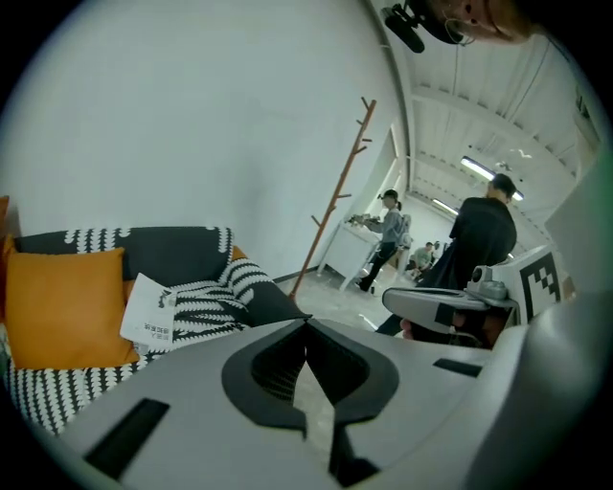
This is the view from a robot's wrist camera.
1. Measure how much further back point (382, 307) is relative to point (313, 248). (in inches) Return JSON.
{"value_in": 34.9}
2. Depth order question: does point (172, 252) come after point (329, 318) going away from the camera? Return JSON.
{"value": false}
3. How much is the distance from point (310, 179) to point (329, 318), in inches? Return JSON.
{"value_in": 51.2}
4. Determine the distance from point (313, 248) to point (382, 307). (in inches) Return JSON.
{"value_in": 64.7}
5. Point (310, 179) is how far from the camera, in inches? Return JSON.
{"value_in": 42.3}
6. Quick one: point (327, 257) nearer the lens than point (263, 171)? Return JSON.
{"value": false}
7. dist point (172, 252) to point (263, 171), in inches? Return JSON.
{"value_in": 25.2}
